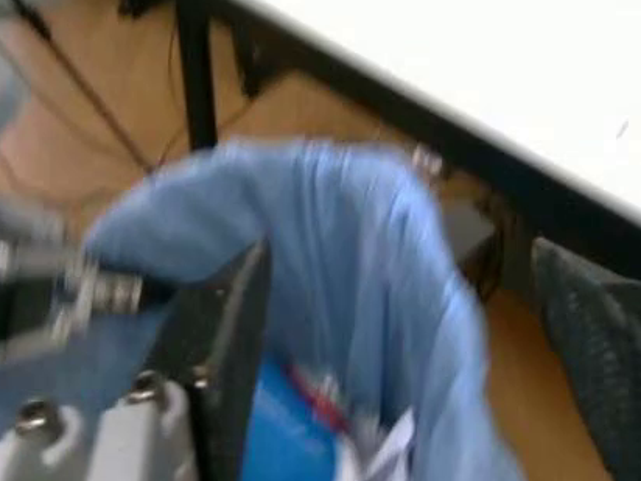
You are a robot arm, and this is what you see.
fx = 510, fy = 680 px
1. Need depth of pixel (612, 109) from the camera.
291 millimetres.
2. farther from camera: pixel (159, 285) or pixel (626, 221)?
Pixel (159, 285).
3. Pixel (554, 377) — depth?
1083 millimetres.
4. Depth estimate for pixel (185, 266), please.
322 millimetres.
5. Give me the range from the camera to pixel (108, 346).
323 millimetres.
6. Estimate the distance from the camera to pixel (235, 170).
307 millimetres.
